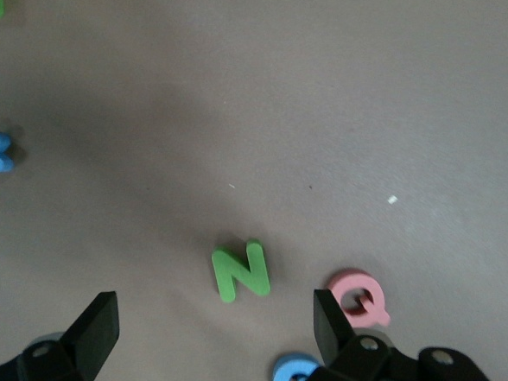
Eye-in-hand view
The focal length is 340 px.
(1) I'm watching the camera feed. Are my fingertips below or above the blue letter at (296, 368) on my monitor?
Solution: above
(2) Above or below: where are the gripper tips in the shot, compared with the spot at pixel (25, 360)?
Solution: above
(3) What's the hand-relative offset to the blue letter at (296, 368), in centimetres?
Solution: right by 4.6 cm, down by 5.8 cm, forward by 2.5 cm
